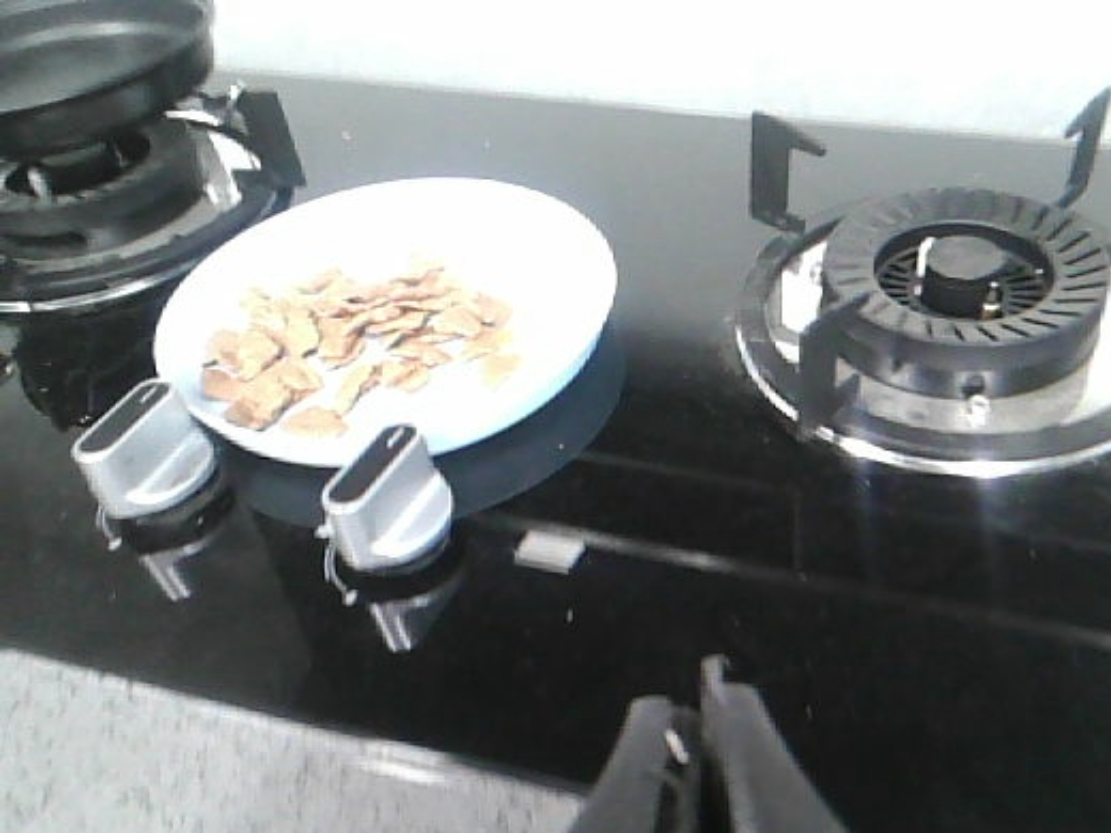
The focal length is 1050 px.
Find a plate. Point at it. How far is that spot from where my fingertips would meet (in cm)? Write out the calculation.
Where the fingertips would meet: at (703, 776), depth: about 11.7 cm
Plate: at (515, 244), depth: about 48.2 cm
Forward = object depth - fingertip depth = 48.2 - 11.7 = 36.5 cm
Right of the fingertips: about -7.7 cm
Down from the fingertips: about -14.3 cm
Straight-line distance = sqrt(forward^2 + right^2 + down^2) = sqrt(36.5^2 + (-7.7)^2 + (-14.3)^2) = 40.0 cm
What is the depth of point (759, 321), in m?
0.43
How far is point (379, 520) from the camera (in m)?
0.33
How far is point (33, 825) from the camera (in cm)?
30.0
